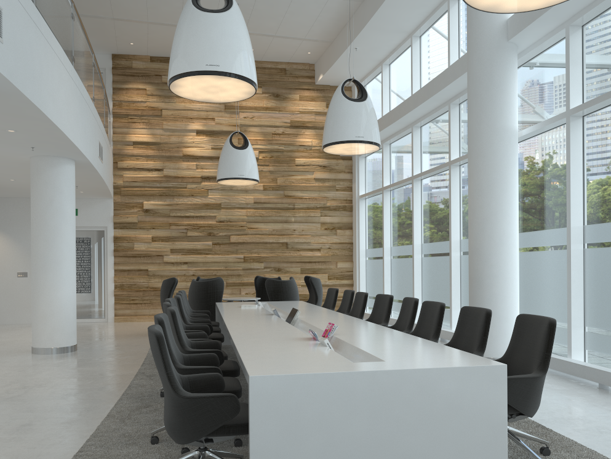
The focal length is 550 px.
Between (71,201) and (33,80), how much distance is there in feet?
10.4

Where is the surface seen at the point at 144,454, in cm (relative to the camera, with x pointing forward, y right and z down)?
(371, -113, 157)

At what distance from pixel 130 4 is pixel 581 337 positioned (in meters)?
10.3

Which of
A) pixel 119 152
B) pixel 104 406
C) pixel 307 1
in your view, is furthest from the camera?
pixel 119 152

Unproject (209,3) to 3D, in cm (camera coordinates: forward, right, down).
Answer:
(1145, -195, -457)

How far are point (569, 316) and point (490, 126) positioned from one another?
2.65 m

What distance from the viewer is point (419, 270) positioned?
11248mm

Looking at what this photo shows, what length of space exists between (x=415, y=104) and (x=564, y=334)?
5.26m

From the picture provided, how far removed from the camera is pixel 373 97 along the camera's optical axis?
1404cm

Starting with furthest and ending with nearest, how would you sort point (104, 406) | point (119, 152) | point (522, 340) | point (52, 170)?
point (119, 152) → point (52, 170) → point (104, 406) → point (522, 340)

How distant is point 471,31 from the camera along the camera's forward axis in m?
7.67

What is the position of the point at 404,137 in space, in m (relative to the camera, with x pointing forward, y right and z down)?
(12.22, 2.18, -2.01)

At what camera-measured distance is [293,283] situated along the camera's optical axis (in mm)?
10104

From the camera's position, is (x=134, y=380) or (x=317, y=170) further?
(x=317, y=170)

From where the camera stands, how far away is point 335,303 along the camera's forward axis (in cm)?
897

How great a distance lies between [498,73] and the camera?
7402 millimetres

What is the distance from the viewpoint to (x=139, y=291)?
13.6 m

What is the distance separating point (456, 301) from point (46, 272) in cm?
686

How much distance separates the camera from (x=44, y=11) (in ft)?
21.8

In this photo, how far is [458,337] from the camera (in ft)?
15.3

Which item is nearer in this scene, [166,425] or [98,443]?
[166,425]

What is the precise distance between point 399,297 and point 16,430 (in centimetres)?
912
